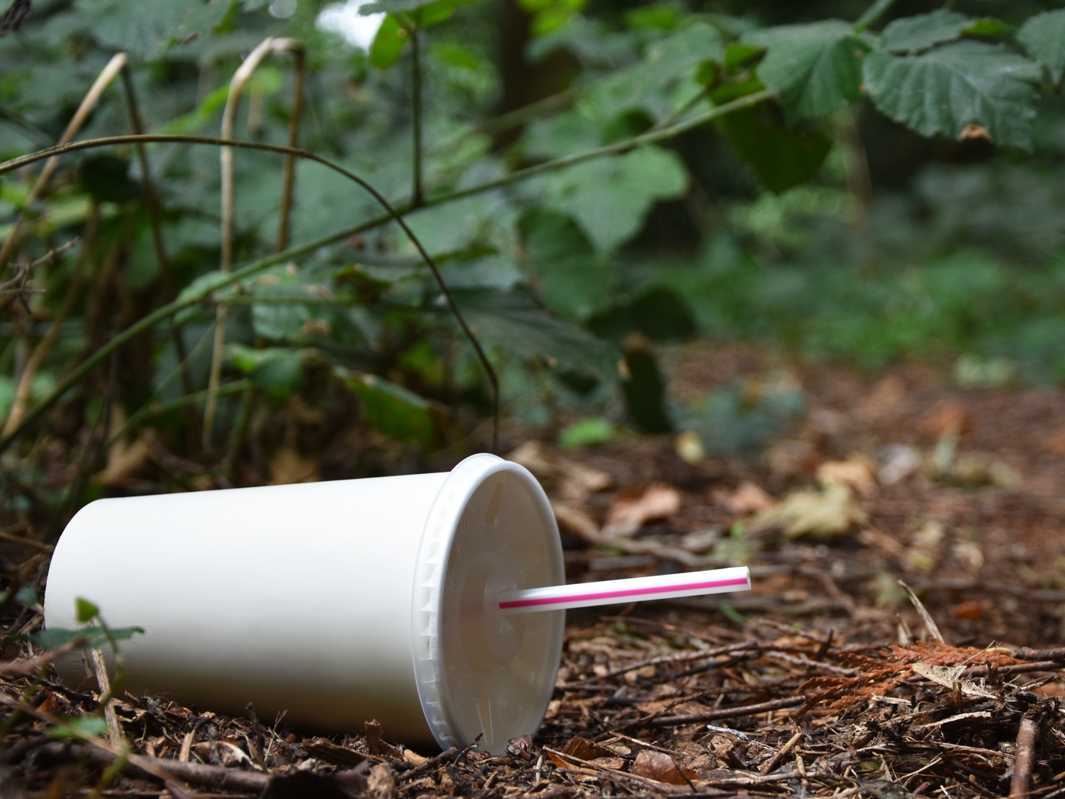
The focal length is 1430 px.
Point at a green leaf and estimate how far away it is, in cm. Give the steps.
Position in the image: (956, 91)
Edges: (864, 79), (1033, 101)
Size in the image = sqrt((1033 - 864)^2 + (101 - 79)^2) = 170 px
Actual size: about 6.1 cm
Distance = focal length * actual size / size in the image = 1430 * 6.1 / 170 = 51.3 cm
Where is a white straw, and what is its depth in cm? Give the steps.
Position in the image: (631, 590)
Edges: (501, 607), (748, 576)
Size in the image = sqrt((748 - 501)^2 + (607 - 576)^2) = 249 px
Actual size: about 7.7 cm
Distance = focal length * actual size / size in the image = 1430 * 7.7 / 249 = 44.2 cm
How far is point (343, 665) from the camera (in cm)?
42.3
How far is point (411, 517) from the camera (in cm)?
42.6
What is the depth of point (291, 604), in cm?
42.6
